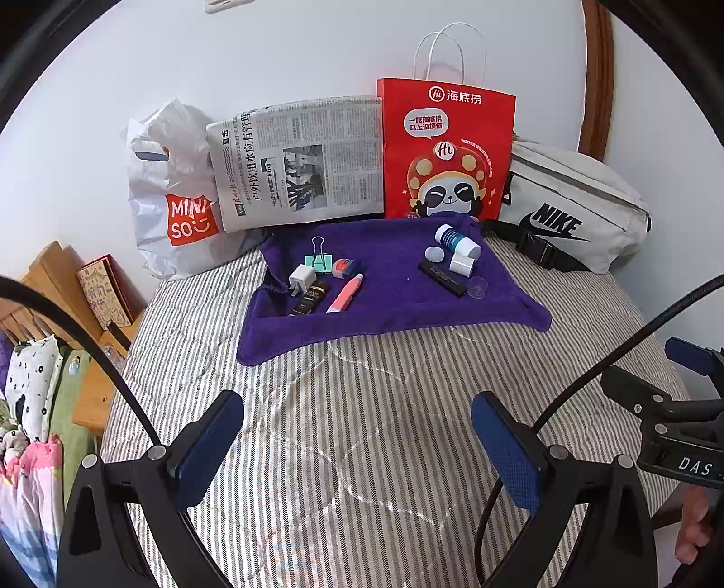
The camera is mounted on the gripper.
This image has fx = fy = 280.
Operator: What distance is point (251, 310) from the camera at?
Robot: Looks like 31.8 centimeters.
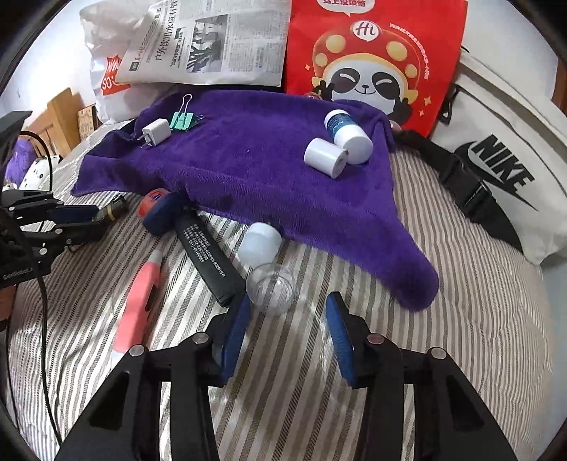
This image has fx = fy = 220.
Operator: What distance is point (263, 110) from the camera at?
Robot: Looks like 26.5 centimeters.
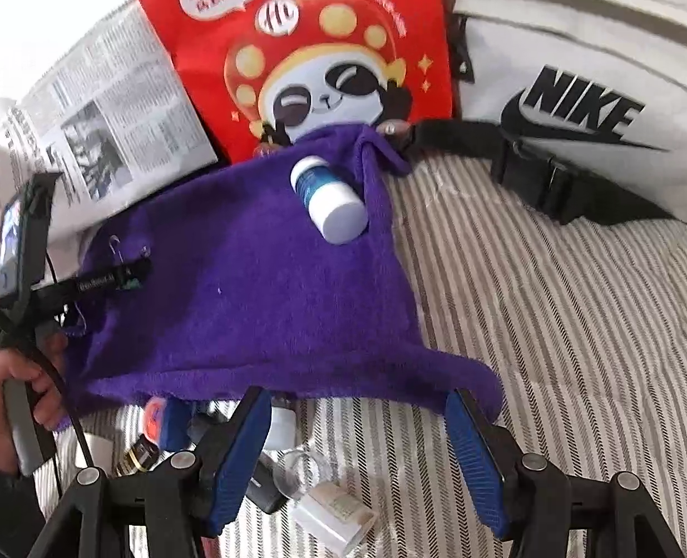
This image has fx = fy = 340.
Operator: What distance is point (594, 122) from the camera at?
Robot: Looks like 18.2 centimeters.
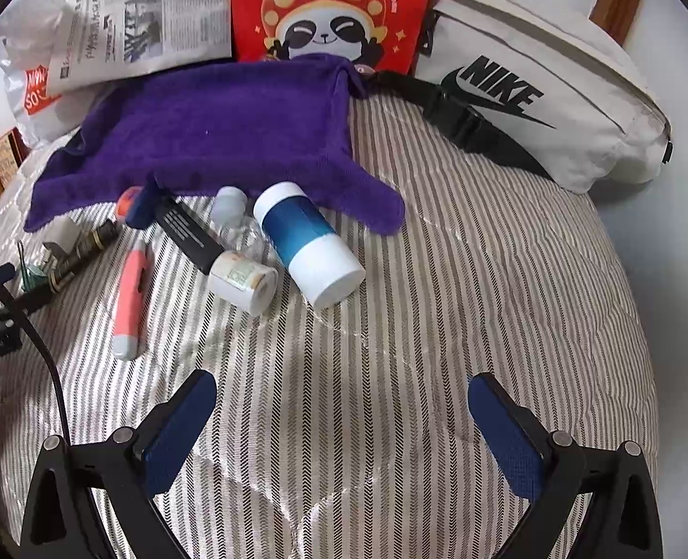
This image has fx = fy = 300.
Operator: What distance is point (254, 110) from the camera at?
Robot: Looks like 26.9 centimeters.
